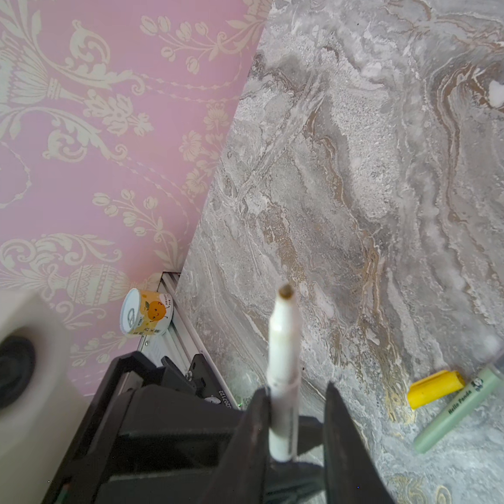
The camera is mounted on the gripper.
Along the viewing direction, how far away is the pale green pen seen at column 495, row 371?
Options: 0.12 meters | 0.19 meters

0.19 meters

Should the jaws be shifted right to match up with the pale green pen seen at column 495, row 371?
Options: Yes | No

Yes

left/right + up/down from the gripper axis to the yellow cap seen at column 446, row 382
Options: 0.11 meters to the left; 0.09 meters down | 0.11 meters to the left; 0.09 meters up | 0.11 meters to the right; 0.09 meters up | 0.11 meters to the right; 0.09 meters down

0.11 meters to the right; 0.09 meters down

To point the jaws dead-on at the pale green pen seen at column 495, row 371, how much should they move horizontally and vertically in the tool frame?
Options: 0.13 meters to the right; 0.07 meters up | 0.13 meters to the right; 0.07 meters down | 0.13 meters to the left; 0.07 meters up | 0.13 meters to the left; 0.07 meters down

0.13 meters to the right; 0.07 meters down

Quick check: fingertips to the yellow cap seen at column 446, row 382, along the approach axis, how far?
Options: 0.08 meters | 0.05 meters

0.08 meters

